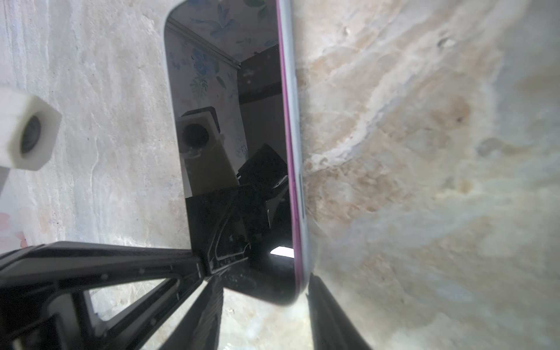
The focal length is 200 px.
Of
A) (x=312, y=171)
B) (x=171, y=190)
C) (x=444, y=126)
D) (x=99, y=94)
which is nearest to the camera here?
(x=444, y=126)

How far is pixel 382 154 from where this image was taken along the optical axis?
0.080m

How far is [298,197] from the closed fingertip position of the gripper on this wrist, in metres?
0.044

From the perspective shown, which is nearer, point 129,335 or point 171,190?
point 129,335

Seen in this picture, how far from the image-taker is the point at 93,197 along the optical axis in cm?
21.7

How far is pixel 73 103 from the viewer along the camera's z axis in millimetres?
200

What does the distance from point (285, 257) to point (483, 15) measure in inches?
4.55

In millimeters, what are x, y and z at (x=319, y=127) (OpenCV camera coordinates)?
(25, -21, 90)

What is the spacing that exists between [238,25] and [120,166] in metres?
0.155

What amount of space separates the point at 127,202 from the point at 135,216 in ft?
0.051

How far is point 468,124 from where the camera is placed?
6.7 centimetres

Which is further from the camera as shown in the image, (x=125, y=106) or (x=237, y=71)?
(x=125, y=106)

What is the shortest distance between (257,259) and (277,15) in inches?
4.60

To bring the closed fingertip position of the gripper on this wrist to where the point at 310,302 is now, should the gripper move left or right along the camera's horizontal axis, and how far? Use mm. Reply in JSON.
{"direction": "right", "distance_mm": 22}

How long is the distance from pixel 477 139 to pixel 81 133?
0.298 m

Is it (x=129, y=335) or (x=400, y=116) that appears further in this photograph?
(x=129, y=335)

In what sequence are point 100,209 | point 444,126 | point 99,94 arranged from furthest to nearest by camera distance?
point 100,209 → point 99,94 → point 444,126

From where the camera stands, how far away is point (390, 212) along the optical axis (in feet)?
0.272

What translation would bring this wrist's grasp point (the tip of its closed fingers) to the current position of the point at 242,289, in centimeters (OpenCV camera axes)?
(-1.2, 1.2, 2.0)

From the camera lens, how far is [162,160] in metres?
0.148

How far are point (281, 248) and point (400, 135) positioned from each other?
7.6 cm

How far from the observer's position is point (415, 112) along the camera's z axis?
73 mm

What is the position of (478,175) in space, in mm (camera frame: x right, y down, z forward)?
(74, 0, 68)

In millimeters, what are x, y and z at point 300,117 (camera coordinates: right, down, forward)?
(17, -26, 93)

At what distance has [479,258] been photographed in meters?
0.072

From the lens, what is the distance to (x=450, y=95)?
0.068 m

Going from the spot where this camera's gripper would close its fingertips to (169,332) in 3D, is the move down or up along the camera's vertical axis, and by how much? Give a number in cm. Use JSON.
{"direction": "down", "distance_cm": 9.3}
